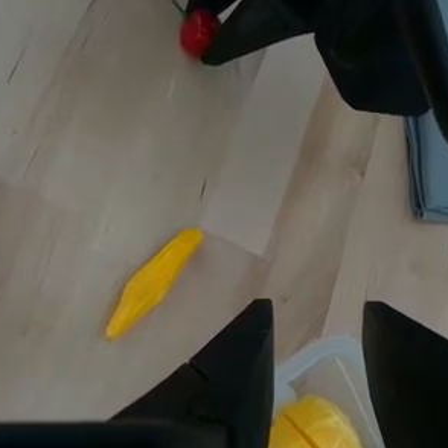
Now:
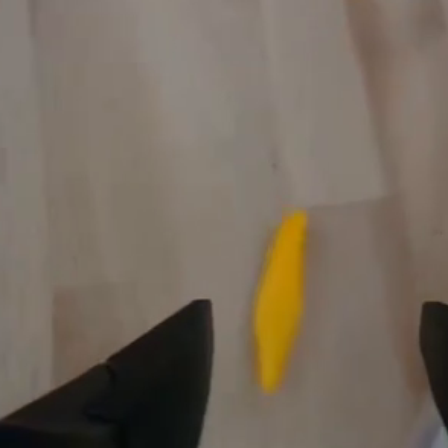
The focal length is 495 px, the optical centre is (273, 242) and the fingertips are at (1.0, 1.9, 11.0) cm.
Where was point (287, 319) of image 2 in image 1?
[147, 300]
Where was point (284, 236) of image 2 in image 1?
[180, 242]
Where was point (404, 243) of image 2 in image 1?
[257, 294]
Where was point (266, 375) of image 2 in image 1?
[111, 330]
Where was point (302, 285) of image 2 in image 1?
[173, 282]
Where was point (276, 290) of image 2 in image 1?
[152, 276]
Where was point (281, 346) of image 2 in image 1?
[132, 316]
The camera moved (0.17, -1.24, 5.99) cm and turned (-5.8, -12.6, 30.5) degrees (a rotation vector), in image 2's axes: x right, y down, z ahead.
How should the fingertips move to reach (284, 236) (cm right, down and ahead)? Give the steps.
Same point in image 1: (180, 242)
Lens distortion: small
Corrected for the turn = (180, 242) rotated by (5.8, 12.6, -30.5) degrees = (285, 213)
Shift in y = 213 - 236 = -23 px
Pixels from centre = 213 - 242 = -29 px
Depth = (focal length * move down - pixels from centre * move ahead) / shift = (495 * (-1.24) - (-29) * 5.99) / (-23) = (-613.8 - (-173.71)) / (-23) = -440.09 / (-23) = 19.1 cm
Right of the camera = (x - centre x) * depth / focal length = (284 - 273) * 19.1 / 495 = 0.4 cm
Down from the camera = (y - centre y) * depth / focal length = (236 - 242) * 19.1 / 495 = -0.2 cm
Offset = (right, down, depth) - fingertips = (0.4, -0.2, 19.1) - (1.0, 1.9, 11.0) = (-0.6, -2.1, 8.1) cm
Would the fingertips close on that exact spot? no
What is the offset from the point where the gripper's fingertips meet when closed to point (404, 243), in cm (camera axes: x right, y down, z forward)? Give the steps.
Same point in image 1: (257, 294)
Lens distortion: small
Corrected for the turn = (257, 294) rotated by (5.8, 12.6, -30.5) degrees = (378, 219)
Shift in x = 378 - 404 = -26 px
Pixels from centre = 378 - 273 = 105 px
Depth = (focal length * move right - pixels from centre * move ahead) / shift = (495 * 0.17 - 105 * 5.99) / (-26) = (84.15 - 628.95) / (-26) = -544.8 / (-26) = 21.0 cm
Right of the camera = (x - centre x) * depth / focal length = (404 - 273) * 21.0 / 495 = 5.6 cm
Down from the camera = (y - centre y) * depth / focal length = (243 - 242) * 21.0 / 495 = 0.0 cm
Offset = (right, down, depth) - fingertips = (5.6, 0.0, 21.0) - (1.0, 1.9, 11.0) = (4.6, -1.9, 10.0) cm
Would the fingertips close on that exact spot? no
